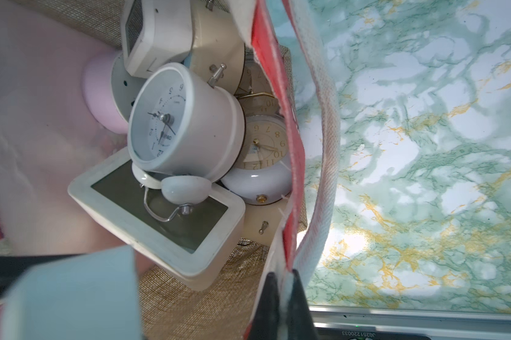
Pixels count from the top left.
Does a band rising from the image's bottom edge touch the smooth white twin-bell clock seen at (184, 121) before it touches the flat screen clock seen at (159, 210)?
No.
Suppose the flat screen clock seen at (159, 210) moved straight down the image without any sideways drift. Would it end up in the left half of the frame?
Yes.
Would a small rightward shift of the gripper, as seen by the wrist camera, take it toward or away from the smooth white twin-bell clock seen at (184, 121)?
Away from.
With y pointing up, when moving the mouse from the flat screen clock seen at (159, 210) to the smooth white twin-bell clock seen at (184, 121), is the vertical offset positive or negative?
Positive.
